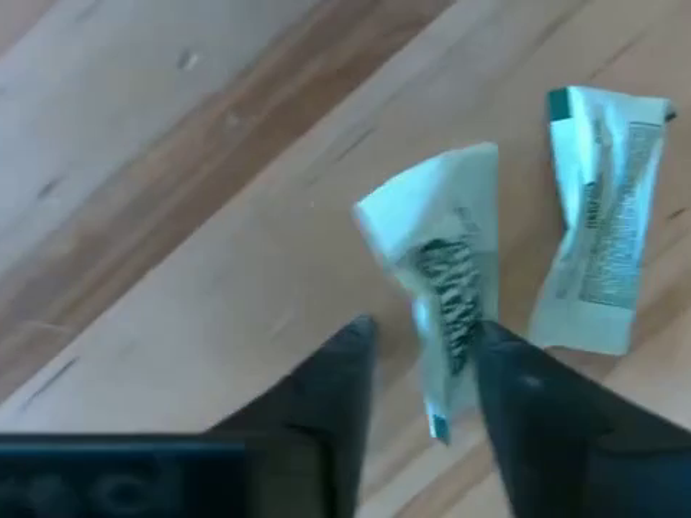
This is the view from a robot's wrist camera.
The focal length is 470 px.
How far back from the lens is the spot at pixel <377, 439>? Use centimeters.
It's about 11.0 cm away.
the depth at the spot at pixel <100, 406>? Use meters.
Its depth is about 0.100 m.
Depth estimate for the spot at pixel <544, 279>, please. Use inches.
4.1 in from the camera.
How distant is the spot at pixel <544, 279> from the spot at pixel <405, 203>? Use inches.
They're about 1.5 in apart.
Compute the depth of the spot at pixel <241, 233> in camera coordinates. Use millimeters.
Around 94 mm.
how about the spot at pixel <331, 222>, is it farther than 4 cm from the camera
yes
